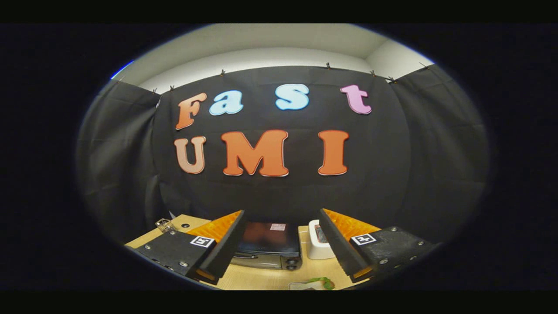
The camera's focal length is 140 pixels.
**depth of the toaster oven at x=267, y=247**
37.6 centimetres

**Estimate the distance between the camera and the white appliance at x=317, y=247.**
36.4 centimetres

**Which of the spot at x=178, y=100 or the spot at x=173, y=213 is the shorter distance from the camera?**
The spot at x=178, y=100

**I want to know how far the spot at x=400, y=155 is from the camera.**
65.4 centimetres

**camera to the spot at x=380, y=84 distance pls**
62.1 centimetres

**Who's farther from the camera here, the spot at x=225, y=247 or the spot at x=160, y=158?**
The spot at x=160, y=158

